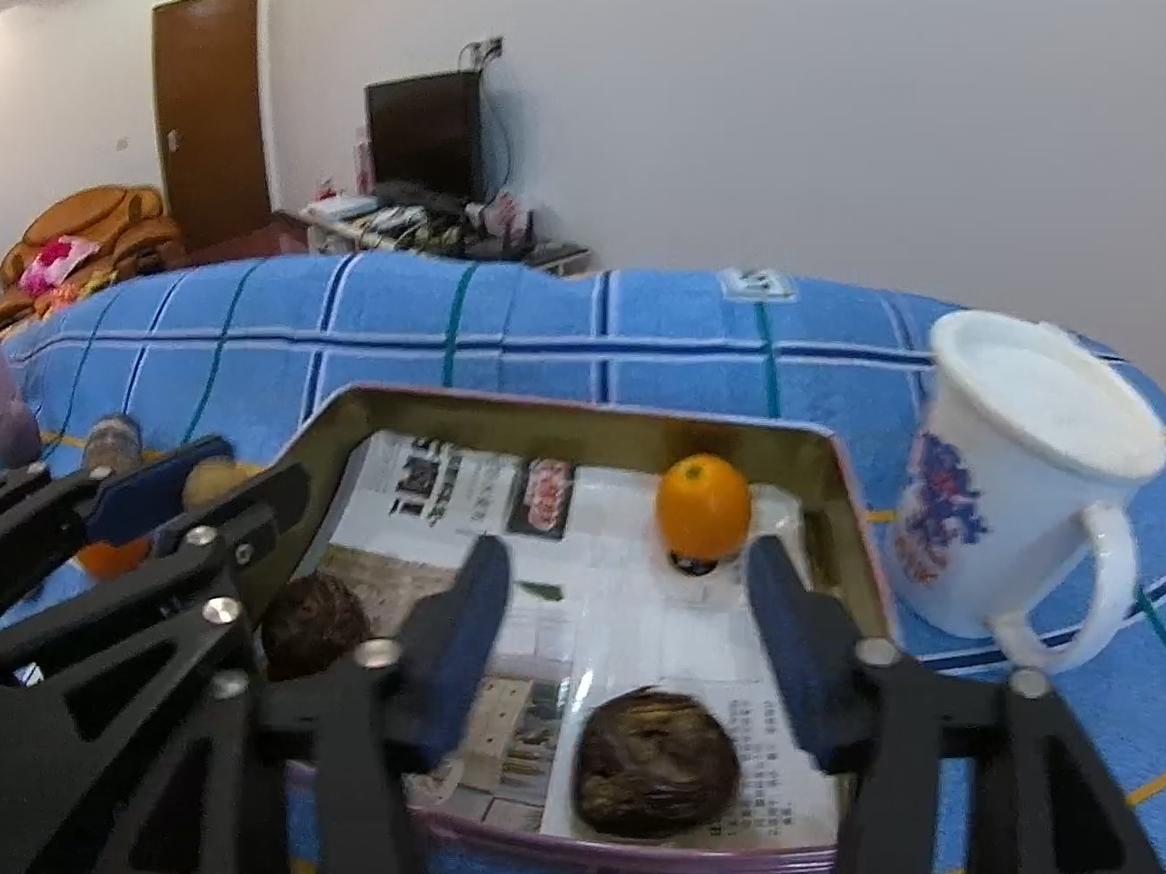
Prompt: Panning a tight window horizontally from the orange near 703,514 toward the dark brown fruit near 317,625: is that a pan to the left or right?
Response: left

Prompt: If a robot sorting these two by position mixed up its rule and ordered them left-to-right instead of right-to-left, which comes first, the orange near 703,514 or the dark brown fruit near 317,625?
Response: the dark brown fruit

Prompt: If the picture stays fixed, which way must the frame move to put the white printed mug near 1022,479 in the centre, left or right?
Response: right

